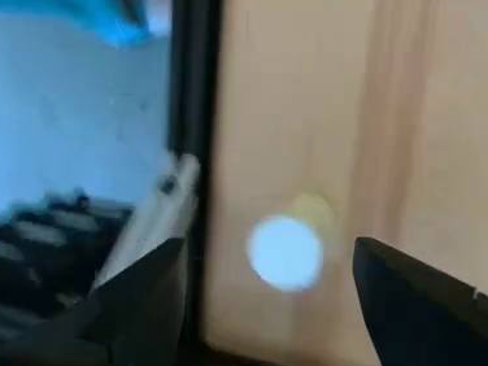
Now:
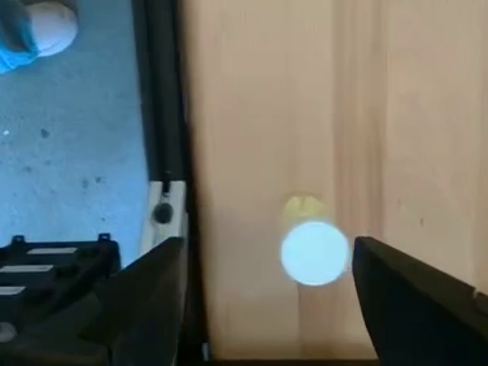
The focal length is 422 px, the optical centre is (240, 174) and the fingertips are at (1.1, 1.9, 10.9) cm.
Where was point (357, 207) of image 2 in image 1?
[372, 210]
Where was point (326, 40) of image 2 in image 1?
[363, 32]
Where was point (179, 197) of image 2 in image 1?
[188, 171]
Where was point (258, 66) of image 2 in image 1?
[288, 52]
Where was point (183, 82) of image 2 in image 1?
[215, 53]
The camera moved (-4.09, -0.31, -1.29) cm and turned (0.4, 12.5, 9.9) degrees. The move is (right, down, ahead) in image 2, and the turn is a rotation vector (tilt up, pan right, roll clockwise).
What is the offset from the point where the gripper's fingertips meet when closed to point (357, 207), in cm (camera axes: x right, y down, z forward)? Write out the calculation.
Match in image 1: (372, 210)
Lens distortion: small
Without the rotation = (372, 210) rotated by (-0.4, -12.5, -9.9) degrees = (281, 197)
Shift in x = 281 - 357 = -76 px
Pixels from centre = 281 - 240 = 41 px
Depth = (focal length * move right - pixels from centre * move ahead) / shift = (422 * (-4.09) - 41 * (-1.29)) / (-76) = (-1725.98 - (-52.89)) / (-76) = -1673.09 / (-76) = 22.0 cm
Right of the camera = (x - centre x) * depth / focal length = (357 - 240) * 22.0 / 422 = 6.1 cm
Down from the camera = (y - centre y) * depth / focal length = (207 - 174) * 22.0 / 422 = 1.7 cm
Offset = (right, down, depth) - fingertips = (6.1, 1.7, 22.0) - (1.1, 1.9, 10.9) = (5.0, -0.2, 11.1) cm
Between the fingers? no
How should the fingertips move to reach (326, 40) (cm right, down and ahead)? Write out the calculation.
Match in image 1: (363, 32)
Lens distortion: small
Without the rotation = (363, 32) rotated by (-0.4, -12.5, -9.9) degrees = (243, 29)
Shift in x = 243 - 326 = -83 px
Pixels from centre = 243 - 240 = 3 px
Depth = (focal length * move right - pixels from centre * move ahead) / shift = (422 * (-4.09) - 3 * (-1.29)) / (-83) = (-1725.98 - (-3.87)) / (-83) = -1722.11 / (-83) = 20.7 cm
Right of the camera = (x - centre x) * depth / focal length = (326 - 240) * 20.7 / 422 = 4.2 cm
Down from the camera = (y - centre y) * depth / focal length = (40 - 174) * 20.7 / 422 = -6.6 cm
Offset = (right, down, depth) - fingertips = (4.2, -6.6, 20.7) - (1.1, 1.9, 10.9) = (3.1, -8.5, 9.8) cm
Between the fingers? no
